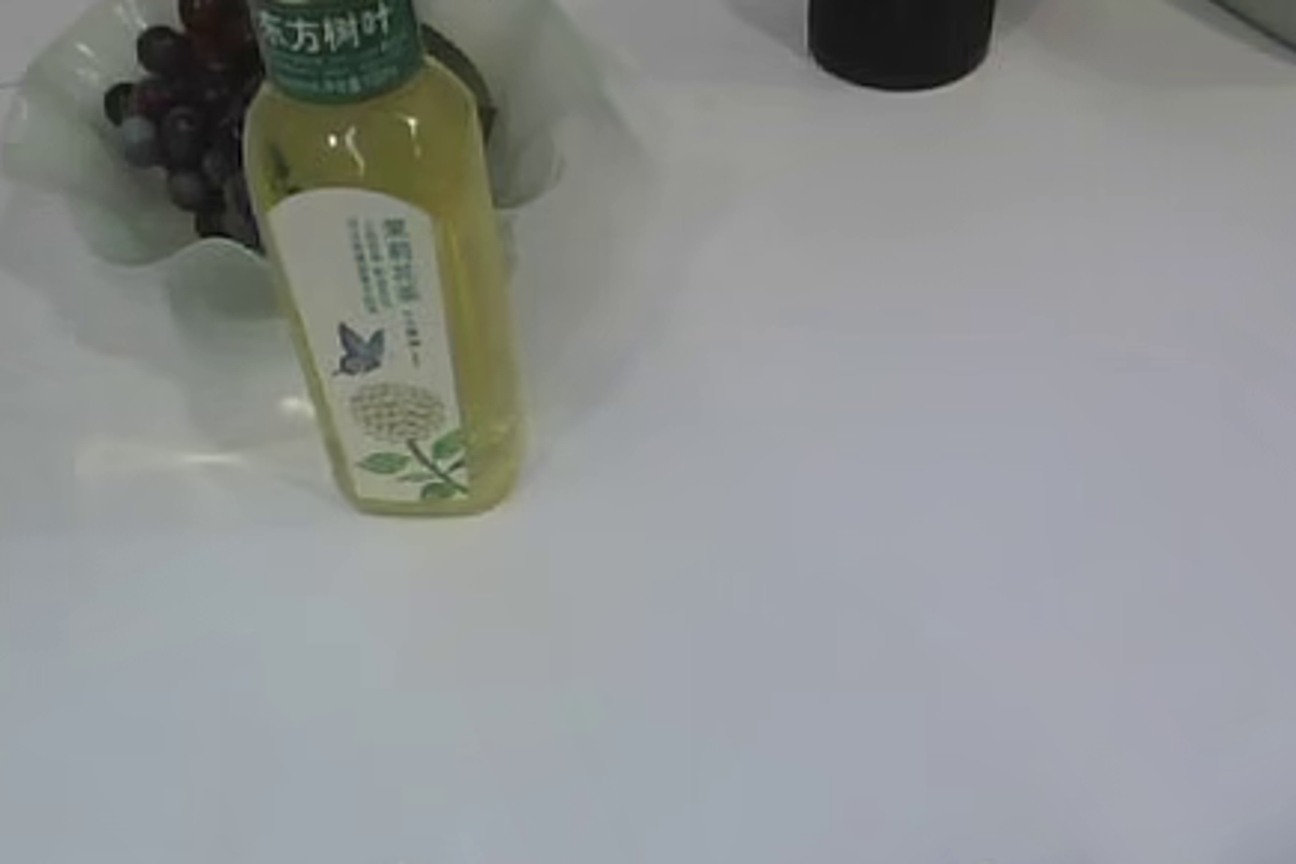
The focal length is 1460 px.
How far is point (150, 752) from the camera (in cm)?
43.0
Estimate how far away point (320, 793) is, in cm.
41.9
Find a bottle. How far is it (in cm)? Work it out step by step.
Pixel: (364, 165)
Edges: (267, 238), (489, 196)
Size in the image = √((489 - 267)² + (238 - 196)²) = 226 px
Physical size ≈ 6.2 cm
Distance from the camera = focal length · physical size / size in the image = 1460 · 6.2 / 226 = 40.1 cm
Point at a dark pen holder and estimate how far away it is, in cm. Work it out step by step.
Pixel: (901, 1)
Edges: (808, 8), (993, 8)
Size in the image = 993 - 808 = 185 px
Physical size ≈ 7.7 cm
Distance from the camera = focal length · physical size / size in the image = 1460 · 7.7 / 185 = 60.8 cm
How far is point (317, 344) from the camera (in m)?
0.428
